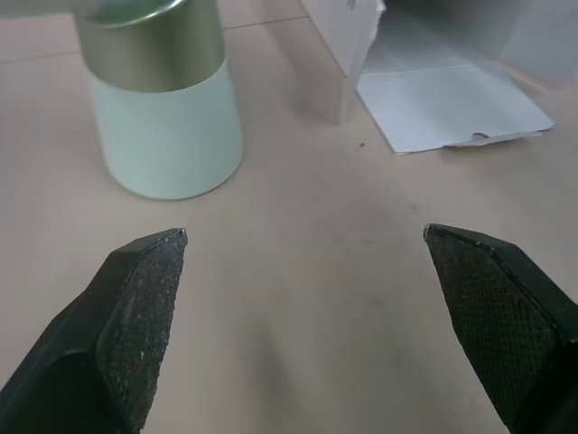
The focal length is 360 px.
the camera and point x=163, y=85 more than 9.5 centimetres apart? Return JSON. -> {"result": true}
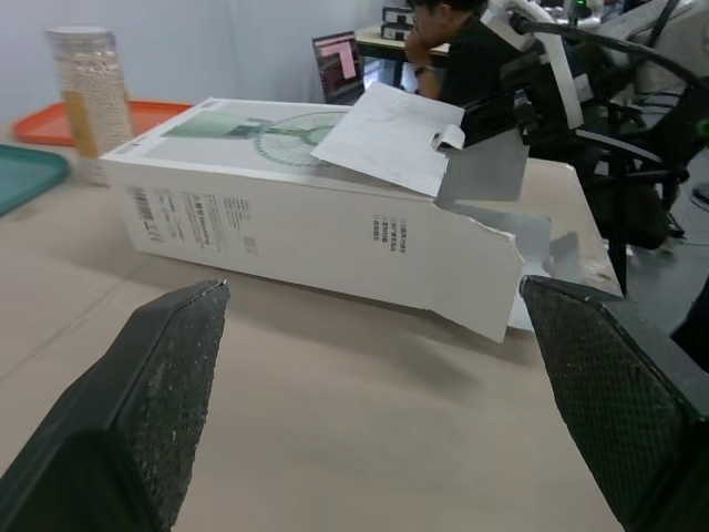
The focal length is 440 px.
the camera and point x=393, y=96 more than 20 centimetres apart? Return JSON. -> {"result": true}
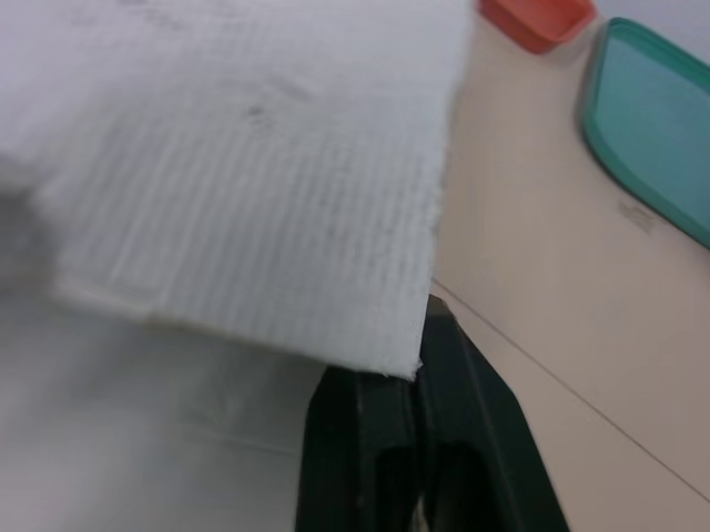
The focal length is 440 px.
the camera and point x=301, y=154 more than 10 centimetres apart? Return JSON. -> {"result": false}
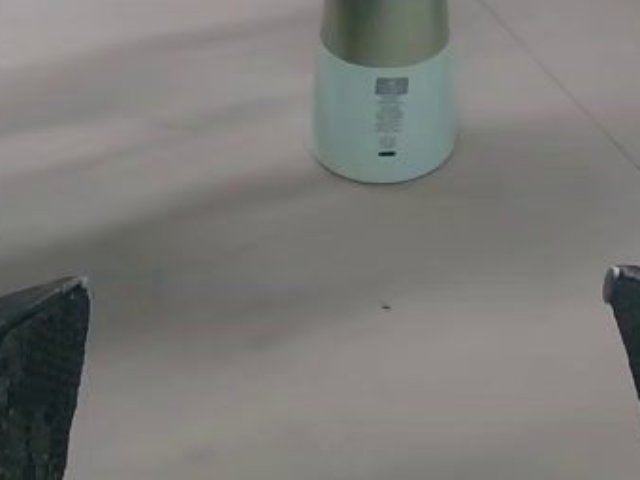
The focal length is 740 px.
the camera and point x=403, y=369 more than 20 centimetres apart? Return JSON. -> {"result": true}
